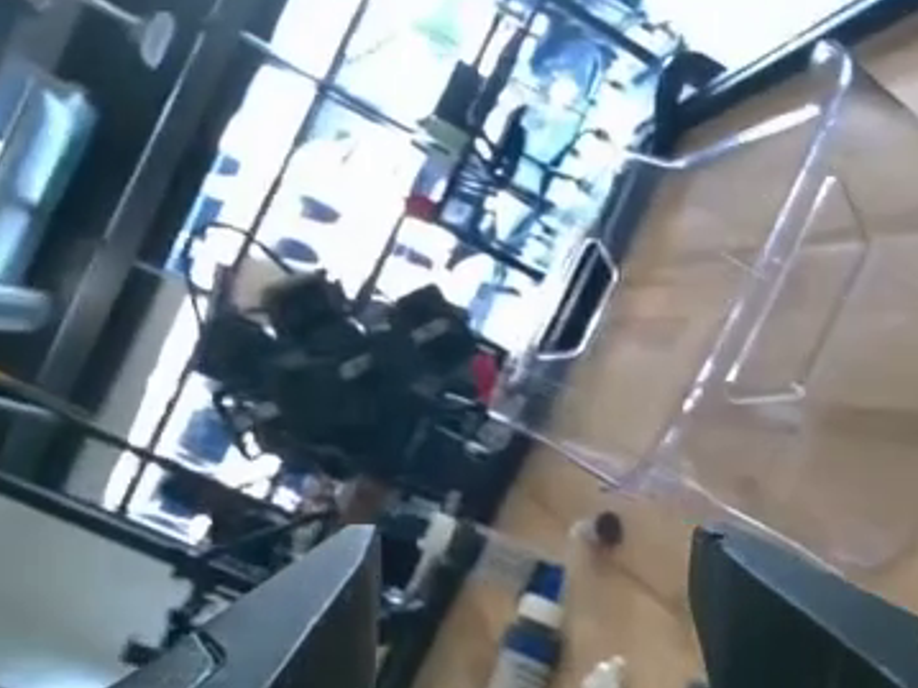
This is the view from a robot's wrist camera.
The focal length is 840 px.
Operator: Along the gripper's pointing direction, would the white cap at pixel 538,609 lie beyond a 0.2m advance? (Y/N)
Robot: Y
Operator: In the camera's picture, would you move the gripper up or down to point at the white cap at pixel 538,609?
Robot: down
